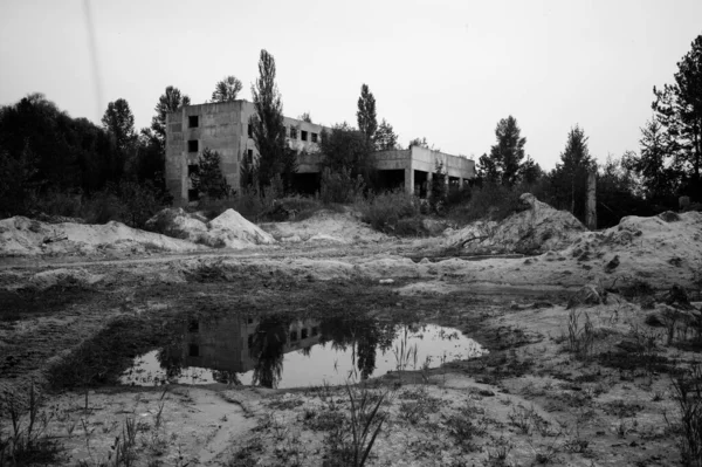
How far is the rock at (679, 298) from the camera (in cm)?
556.8
